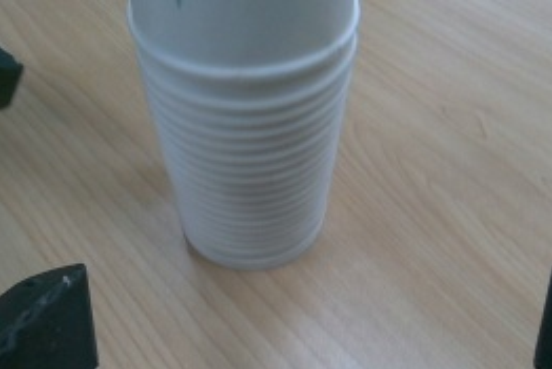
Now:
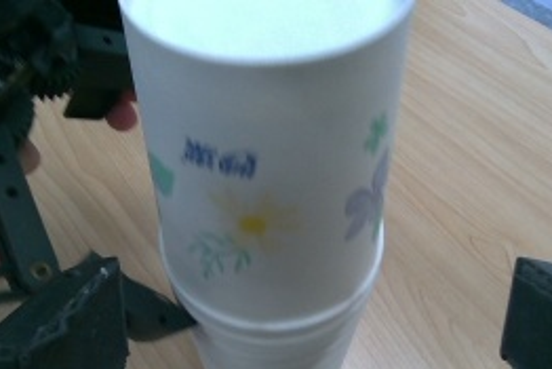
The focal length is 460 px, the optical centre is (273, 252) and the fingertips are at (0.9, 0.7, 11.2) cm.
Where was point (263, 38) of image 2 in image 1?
out of view
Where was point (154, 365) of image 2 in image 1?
[127, 231]
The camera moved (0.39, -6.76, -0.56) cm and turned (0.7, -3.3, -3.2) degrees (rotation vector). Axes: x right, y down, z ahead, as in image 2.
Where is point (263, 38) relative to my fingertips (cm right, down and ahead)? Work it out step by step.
Same point in image 1: out of view, so can't triangulate
Depth ≈ 8.0 cm
Right of the camera = (x - centre x) * depth / focal length = (263 - 273) * 8.0 / 460 = -0.2 cm
Down from the camera = (y - centre y) * depth / focal length = (38 - 252) * 8.0 / 460 = -3.7 cm
Offset = (right, down, depth) - fingertips = (-0.2, -3.7, 8.0) - (0.9, 0.7, 11.2) = (-1.1, -4.4, -3.2) cm
Between the fingers? no
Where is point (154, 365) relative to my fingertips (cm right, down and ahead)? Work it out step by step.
Same point in image 1: (127, 231)
Lens distortion: small
With the camera's turn undone = (127, 231) rotated by (-0.7, 3.3, 3.2) degrees = (157, 230)
Disparity in y = 230 - 365 = -135 px
Pixels from centre = 230 - 252 = -22 px
Depth = (focal length * move down - pixels from centre * move ahead) / disparity = (460 * (-6.76) - (-22) * (-0.56)) / (-135) = (-3109.6 - 12.32) / (-135) = -3121.92 / (-135) = 23.1 cm
Right of the camera = (x - centre x) * depth / focal length = (154 - 273) * 23.1 / 460 = -6.0 cm
Down from the camera = (y - centre y) * depth / focal length = (365 - 252) * 23.1 / 460 = 5.7 cm
Offset = (right, down, depth) - fingertips = (-6.0, 5.7, 23.1) - (0.9, 0.7, 11.2) = (-6.9, 5.0, 11.9) cm
Between the fingers? no
